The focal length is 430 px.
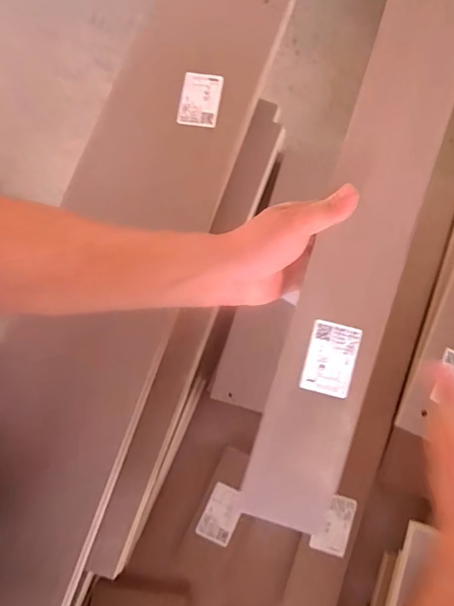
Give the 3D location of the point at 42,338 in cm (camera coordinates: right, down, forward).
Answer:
(-19.7, 3.7, 54.7)

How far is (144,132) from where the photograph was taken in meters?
0.474

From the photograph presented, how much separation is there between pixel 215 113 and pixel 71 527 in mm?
466

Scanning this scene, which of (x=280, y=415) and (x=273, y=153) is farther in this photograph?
(x=273, y=153)

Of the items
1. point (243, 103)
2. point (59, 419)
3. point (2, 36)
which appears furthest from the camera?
point (2, 36)

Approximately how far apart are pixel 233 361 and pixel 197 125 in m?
0.261

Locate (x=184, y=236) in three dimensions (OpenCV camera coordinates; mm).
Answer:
(-28, -53, 346)

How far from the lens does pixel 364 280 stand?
35.7cm

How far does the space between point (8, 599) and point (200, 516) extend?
0.604 ft

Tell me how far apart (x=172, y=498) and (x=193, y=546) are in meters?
0.060

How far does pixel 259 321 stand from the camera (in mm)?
489

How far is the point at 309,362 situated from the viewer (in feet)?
1.188

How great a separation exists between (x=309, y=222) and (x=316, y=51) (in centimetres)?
138.6

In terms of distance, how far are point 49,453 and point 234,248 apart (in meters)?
0.348

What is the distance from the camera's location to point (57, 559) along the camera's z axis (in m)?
0.497

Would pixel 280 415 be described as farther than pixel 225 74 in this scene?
No

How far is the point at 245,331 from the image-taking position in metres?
0.491

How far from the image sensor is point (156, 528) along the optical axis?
1.786ft

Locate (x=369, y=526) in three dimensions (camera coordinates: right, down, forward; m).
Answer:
(0.184, 0.280, 0.526)

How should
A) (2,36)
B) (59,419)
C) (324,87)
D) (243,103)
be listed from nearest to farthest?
(243,103) → (59,419) → (324,87) → (2,36)

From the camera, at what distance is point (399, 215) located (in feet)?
1.108

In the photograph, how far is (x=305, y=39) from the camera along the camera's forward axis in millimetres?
1435

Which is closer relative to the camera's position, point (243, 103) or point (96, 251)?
point (96, 251)
